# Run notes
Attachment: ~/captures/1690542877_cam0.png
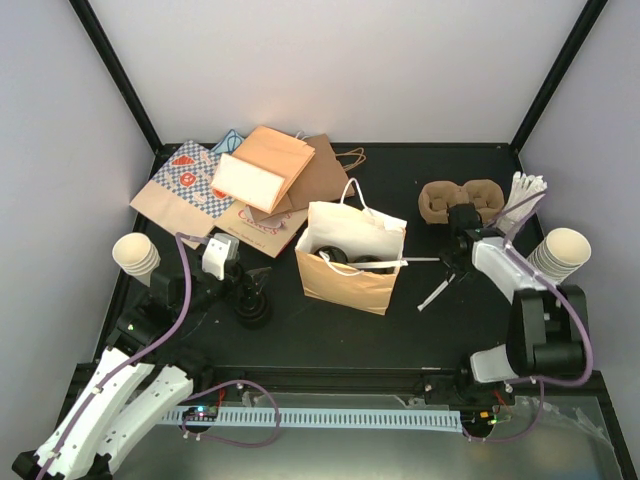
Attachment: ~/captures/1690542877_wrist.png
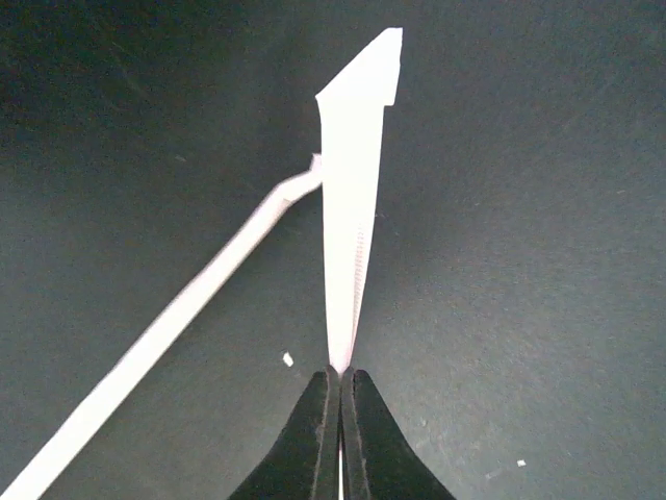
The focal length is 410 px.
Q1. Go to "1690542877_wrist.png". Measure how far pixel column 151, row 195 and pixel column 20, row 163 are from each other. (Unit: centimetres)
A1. ~5.0 cm

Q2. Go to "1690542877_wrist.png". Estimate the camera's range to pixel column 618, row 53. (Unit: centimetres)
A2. ~12.3 cm

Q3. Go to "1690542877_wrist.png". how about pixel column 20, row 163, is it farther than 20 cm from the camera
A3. no

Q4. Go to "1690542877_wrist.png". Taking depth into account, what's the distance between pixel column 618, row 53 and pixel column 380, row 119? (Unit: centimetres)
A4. ~7.5 cm

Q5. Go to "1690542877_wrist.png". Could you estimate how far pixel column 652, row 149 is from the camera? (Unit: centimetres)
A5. ~12.5 cm

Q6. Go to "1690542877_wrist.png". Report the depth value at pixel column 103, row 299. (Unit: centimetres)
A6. ~14.4 cm

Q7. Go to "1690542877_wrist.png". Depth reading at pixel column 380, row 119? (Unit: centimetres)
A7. ~13.0 cm

